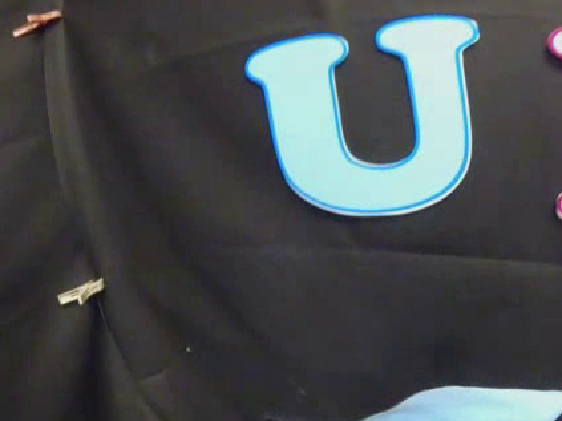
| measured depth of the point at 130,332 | 90.8 centimeters |
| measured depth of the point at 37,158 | 82.1 centimeters |
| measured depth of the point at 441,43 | 50.2 centimeters |
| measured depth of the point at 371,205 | 60.6 centimeters |
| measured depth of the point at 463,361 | 59.2 centimeters |
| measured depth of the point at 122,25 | 73.5 centimeters |
